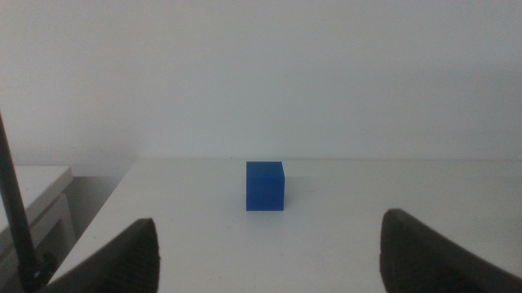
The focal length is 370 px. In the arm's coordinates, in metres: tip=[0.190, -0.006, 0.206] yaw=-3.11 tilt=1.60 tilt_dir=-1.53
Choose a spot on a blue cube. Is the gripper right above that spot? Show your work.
Blue cube: at (265, 186)
Where the gripper would land: below the image
Gap right in the image: about 0.002 m
Gap up in the image: about 0.329 m
Image right, in the arm's axes = (cos(yaw), sin(yaw)) = (cos(-3.11), sin(-3.11)) = (-1.000, -0.032)
Image up, in the arm's axes = (-sin(yaw), cos(yaw)) = (0.032, -1.000)
Move = gap right * image right + gap up * image up = 0.002 * (-1.000, -0.032) + 0.329 * (0.032, -1.000) = (0.009, -0.329) m
New position = tip + move = (0.190, -0.006) + (0.009, -0.329) = (0.199, -0.335) m
Length of the move = sqrt(0.009^2 + (-0.329)^2) = 0.329 m
Lined up (within 0.02 m)? 0.329 >= 0.02, so no
